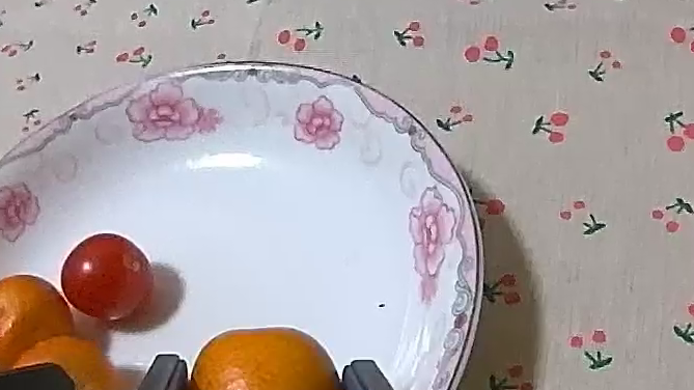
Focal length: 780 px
Prompt: Before I pick it up, is the red tomato wider than 1 cm? True or false?
Response: true

